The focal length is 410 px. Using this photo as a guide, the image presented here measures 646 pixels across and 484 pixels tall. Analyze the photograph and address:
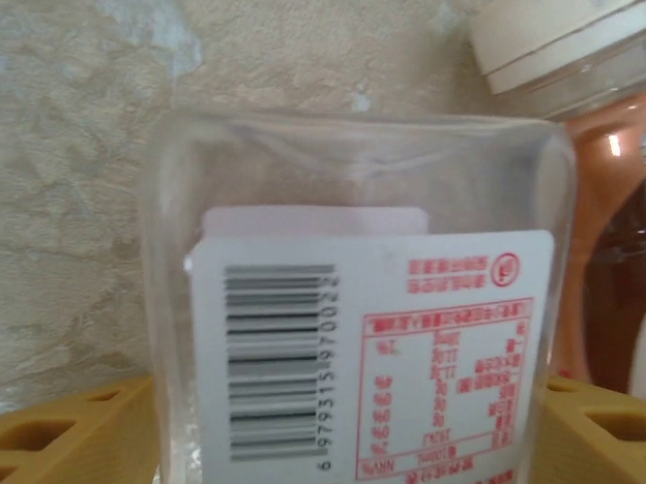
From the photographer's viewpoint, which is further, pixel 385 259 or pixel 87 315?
pixel 87 315

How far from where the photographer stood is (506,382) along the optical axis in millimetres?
64

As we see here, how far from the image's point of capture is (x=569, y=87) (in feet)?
0.259

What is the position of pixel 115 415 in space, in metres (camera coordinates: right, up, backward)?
(-0.039, -0.033, -0.075)

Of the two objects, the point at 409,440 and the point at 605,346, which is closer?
the point at 409,440

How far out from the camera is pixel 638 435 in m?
0.068

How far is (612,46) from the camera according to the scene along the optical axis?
74 millimetres

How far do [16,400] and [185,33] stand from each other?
0.085 meters

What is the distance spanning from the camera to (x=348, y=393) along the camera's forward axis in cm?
5.7

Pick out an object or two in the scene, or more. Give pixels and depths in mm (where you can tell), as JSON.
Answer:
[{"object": "clear bottle", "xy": [357, 306]}, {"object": "amber bottle", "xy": [606, 223], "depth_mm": 80}]

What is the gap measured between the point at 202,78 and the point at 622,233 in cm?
9.0

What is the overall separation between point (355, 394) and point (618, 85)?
75 millimetres

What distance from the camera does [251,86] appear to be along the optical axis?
8.6cm

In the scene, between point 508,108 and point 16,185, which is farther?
point 508,108

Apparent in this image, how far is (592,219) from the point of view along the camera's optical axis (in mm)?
81

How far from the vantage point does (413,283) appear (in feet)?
0.184

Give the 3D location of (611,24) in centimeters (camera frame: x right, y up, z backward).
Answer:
(5.2, 4.0, -7.3)
